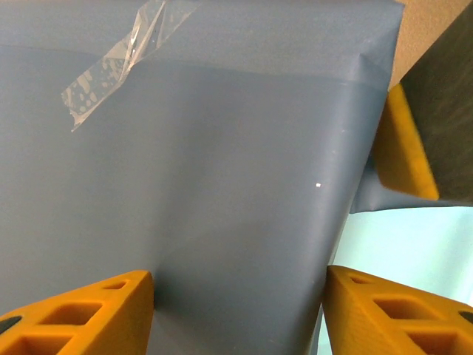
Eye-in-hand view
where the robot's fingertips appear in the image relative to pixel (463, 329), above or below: above
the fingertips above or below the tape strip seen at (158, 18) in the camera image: below
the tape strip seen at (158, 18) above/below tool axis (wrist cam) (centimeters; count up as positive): +7.7
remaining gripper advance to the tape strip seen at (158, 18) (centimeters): 3.4
